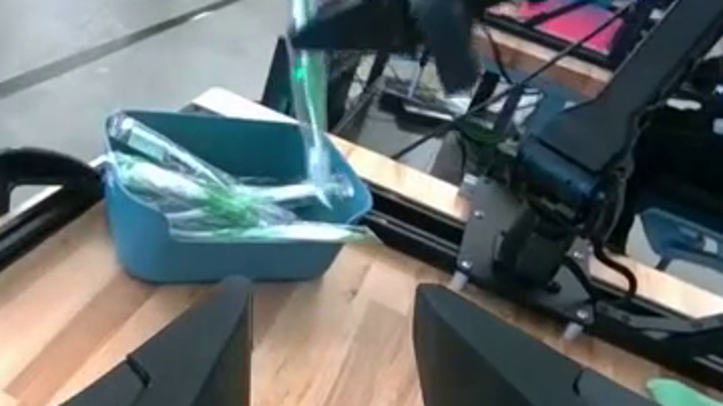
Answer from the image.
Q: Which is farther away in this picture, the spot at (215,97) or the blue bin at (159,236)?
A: the spot at (215,97)
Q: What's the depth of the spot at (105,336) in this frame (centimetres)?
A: 42.0 centimetres
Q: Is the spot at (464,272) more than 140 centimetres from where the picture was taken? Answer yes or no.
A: no
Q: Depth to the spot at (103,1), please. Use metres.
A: 3.545 metres
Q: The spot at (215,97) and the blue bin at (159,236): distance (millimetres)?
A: 362 millimetres
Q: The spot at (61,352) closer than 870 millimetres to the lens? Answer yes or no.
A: yes
